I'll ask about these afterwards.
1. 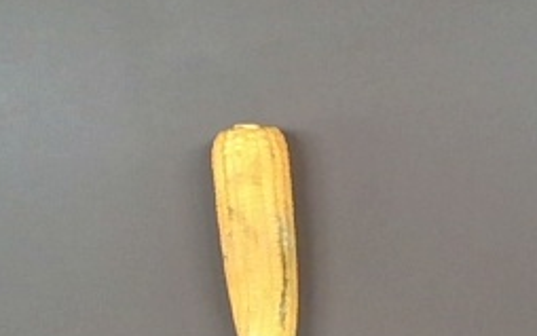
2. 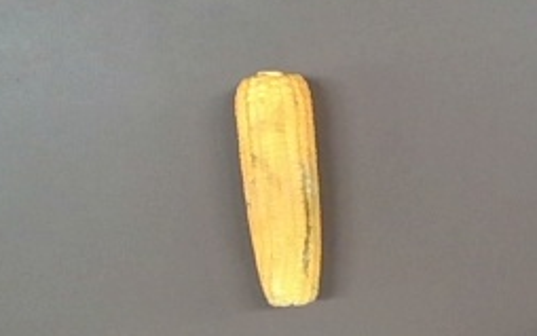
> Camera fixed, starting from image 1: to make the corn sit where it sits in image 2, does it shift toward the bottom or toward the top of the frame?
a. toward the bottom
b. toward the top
b
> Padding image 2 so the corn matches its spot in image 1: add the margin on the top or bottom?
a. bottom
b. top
b
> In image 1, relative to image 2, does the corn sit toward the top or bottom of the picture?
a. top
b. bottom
b
